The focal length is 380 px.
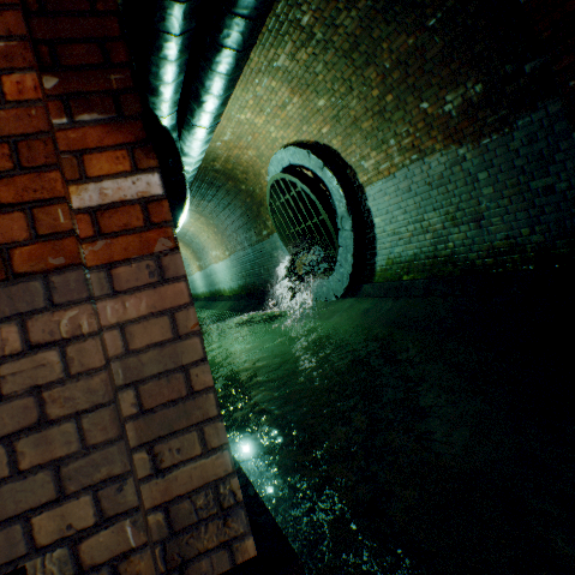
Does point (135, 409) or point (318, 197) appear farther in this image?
point (318, 197)

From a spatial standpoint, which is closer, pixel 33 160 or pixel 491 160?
pixel 33 160

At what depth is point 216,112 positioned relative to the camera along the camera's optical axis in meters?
5.40

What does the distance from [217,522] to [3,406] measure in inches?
28.9

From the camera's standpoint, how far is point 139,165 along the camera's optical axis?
1209 mm

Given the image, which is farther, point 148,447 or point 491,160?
point 491,160

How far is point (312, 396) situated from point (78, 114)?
12.2 ft

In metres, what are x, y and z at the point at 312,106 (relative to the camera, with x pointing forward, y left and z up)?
(6.43, -0.43, 3.16)

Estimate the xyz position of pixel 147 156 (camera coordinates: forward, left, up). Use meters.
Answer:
(1.22, 0.47, 0.44)

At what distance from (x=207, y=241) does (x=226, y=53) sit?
14.7 meters

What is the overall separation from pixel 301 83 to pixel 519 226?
3920 millimetres

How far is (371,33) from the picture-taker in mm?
4699

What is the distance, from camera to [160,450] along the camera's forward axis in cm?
121

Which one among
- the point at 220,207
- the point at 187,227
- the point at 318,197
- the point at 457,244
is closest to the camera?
the point at 457,244

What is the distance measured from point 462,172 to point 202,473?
4.72m

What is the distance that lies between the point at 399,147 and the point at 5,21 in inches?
210

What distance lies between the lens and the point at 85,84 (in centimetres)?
115

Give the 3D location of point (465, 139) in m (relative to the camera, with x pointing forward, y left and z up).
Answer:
(4.59, -2.11, 1.78)

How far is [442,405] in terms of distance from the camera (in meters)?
3.39

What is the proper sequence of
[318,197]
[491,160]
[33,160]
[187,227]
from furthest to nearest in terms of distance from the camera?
1. [187,227]
2. [318,197]
3. [491,160]
4. [33,160]

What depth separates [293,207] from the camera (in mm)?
8336

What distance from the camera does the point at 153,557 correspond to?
1081 millimetres

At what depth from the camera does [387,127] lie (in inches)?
219
